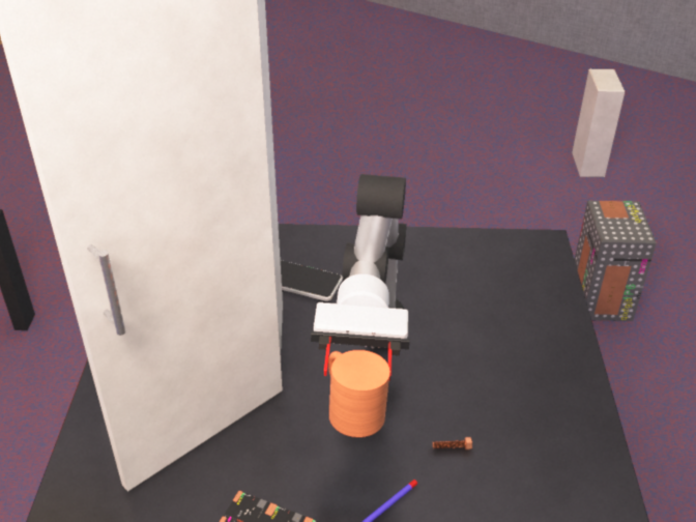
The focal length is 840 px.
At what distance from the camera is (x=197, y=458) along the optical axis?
118.0cm

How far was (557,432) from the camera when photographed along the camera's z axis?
122.1 cm

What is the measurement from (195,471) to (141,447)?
0.305 feet

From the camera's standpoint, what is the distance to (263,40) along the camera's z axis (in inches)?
41.62

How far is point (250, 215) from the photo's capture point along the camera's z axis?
1.042 meters

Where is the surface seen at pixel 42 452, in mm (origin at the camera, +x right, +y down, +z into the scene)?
(-794, 497, 2167)

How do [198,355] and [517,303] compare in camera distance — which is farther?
[517,303]

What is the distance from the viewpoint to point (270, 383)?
4.089 ft

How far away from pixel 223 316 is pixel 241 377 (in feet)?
0.431

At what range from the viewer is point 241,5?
0.880 m

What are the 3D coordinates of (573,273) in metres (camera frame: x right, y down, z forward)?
(0.403, 0.023, 1.500)

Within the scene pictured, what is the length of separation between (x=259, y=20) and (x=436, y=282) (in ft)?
2.108

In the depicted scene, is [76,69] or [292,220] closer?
[76,69]

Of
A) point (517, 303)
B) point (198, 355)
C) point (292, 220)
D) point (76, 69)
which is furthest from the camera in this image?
point (292, 220)

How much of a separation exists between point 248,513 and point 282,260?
54.1cm

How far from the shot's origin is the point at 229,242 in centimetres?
103.9

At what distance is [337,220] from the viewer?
116.75 inches

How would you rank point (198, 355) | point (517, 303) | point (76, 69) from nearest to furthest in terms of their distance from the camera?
point (76, 69) < point (198, 355) < point (517, 303)

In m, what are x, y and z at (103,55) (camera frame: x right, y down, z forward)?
(-0.233, -0.196, 0.794)

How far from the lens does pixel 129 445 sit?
1.091 m

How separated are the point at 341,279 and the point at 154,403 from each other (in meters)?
0.482

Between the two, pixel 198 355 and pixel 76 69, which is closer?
pixel 76 69

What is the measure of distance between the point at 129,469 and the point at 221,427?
150 mm
